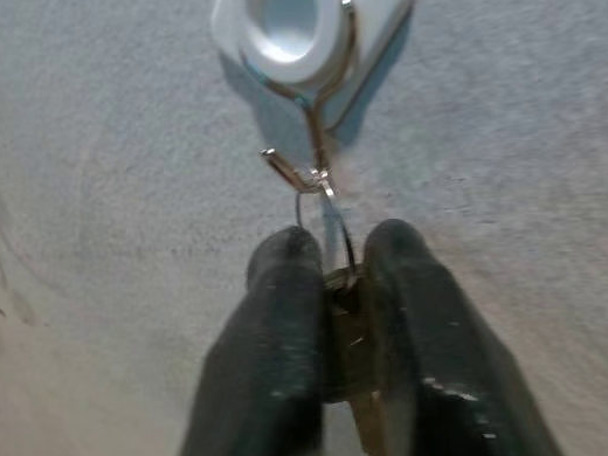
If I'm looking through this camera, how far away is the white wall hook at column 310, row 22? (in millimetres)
101
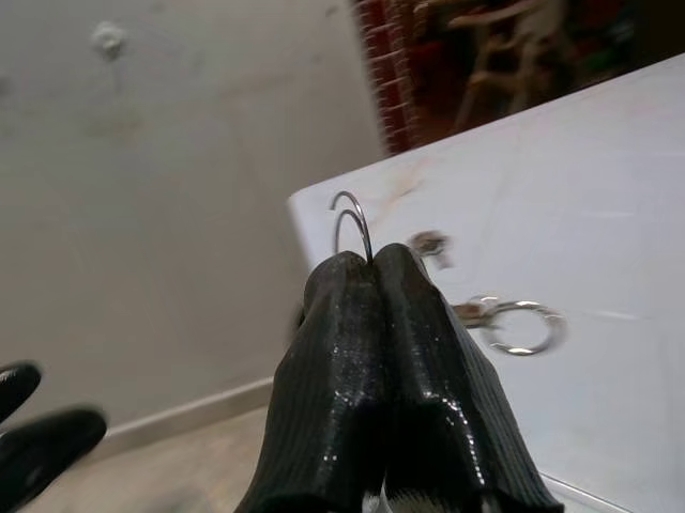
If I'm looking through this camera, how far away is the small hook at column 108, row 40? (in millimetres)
827
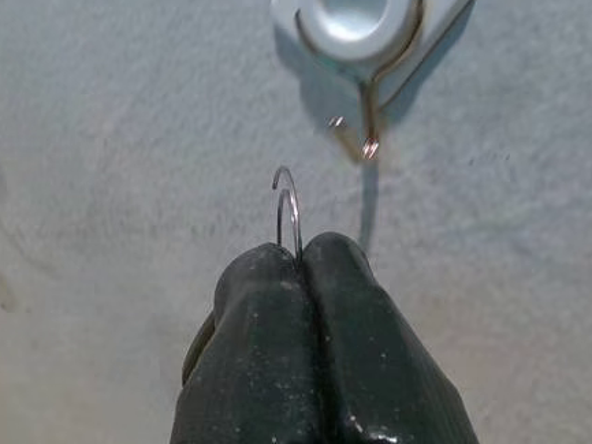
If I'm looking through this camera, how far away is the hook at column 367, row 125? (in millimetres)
147
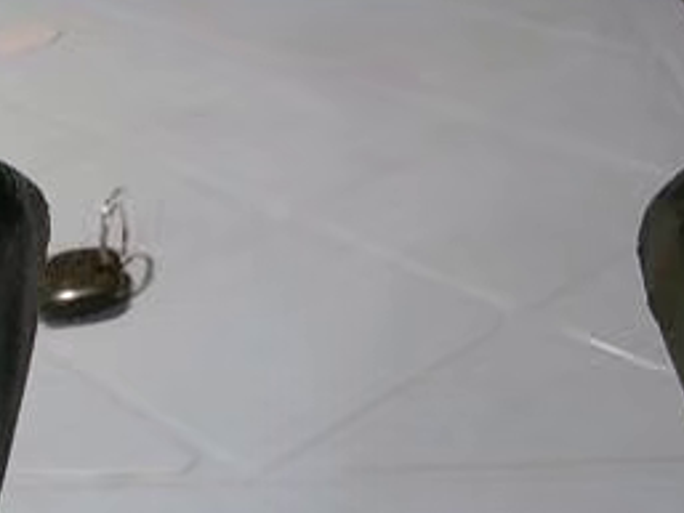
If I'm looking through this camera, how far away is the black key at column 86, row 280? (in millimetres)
380
